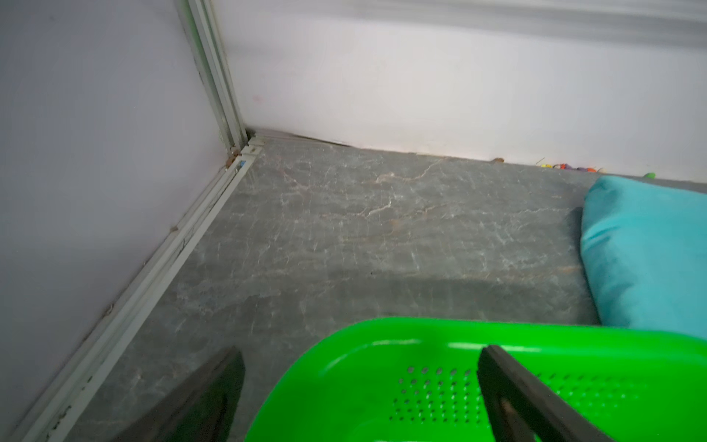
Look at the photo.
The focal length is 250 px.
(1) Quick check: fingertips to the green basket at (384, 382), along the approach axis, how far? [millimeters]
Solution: Roughly 21 millimeters
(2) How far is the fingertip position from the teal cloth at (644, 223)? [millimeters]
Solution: Roughly 363 millimeters
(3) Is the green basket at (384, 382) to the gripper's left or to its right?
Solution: Right
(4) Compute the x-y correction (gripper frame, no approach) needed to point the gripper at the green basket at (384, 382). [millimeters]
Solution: Right: 15 millimeters, down: 49 millimeters
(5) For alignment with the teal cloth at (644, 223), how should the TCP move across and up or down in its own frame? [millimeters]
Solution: Right: 315 millimeters, down: 39 millimeters
